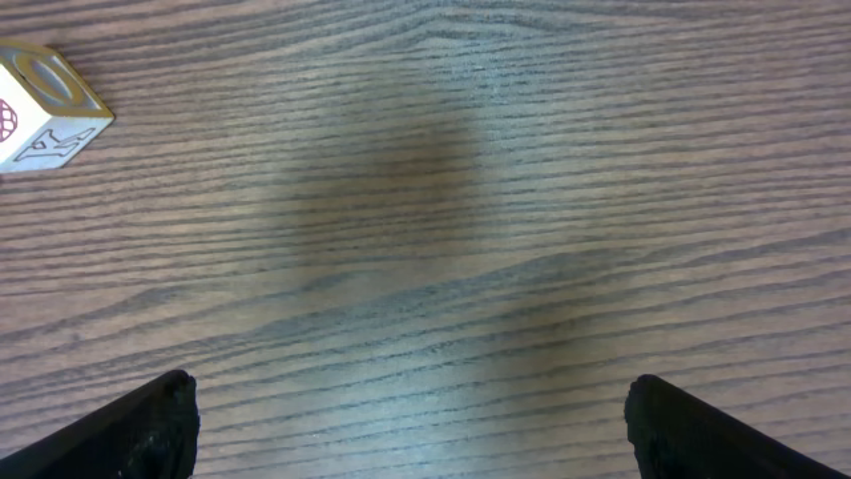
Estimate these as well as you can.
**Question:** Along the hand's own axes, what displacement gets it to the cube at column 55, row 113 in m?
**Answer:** To get to the cube at column 55, row 113: 0.11 metres to the left, 0.05 metres up and 0.06 metres forward.

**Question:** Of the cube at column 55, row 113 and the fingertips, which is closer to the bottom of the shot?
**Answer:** The fingertips are closer to the bottom edge than the cube at column 55, row 113.

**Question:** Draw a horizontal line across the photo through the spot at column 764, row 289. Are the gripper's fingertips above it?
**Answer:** No.

